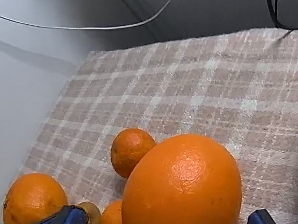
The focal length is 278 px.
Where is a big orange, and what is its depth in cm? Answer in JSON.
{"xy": [182, 200], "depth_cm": 12.2}
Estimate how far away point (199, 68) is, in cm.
24.4
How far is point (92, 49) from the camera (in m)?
0.445
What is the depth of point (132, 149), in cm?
20.4
